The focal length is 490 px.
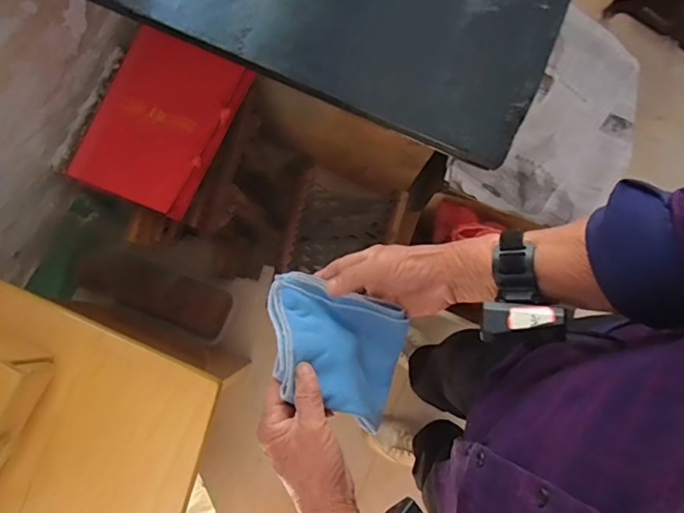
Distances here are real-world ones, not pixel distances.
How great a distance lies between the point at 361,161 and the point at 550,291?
0.909 metres

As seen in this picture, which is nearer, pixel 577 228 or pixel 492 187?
pixel 577 228

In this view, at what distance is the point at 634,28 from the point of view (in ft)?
5.129

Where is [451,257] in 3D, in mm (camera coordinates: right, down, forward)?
(105, 1, 485)

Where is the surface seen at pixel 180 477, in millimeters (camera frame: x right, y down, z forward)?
(-204, 278, 607)

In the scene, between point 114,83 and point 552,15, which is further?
point 114,83

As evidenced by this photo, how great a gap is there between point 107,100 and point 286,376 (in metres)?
0.870

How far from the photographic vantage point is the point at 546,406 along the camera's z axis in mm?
379

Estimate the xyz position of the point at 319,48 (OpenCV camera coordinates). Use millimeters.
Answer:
(-27, -244, 575)

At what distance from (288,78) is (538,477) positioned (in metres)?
0.470

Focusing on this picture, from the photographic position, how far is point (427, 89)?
22.84 inches

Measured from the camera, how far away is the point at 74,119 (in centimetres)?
102.8

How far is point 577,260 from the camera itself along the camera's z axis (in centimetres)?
43.1

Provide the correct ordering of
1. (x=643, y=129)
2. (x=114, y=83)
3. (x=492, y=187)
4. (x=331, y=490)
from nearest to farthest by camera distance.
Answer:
(x=331, y=490) → (x=114, y=83) → (x=492, y=187) → (x=643, y=129)

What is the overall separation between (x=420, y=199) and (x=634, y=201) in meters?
0.925

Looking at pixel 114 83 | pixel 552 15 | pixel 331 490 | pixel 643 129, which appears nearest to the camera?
pixel 331 490

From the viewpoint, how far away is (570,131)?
1.183m

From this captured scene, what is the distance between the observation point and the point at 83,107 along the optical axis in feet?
3.393

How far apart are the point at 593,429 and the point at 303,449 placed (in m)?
0.222

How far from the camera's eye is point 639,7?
1531 millimetres

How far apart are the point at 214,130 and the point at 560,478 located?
883mm

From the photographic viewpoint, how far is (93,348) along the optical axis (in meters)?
0.623
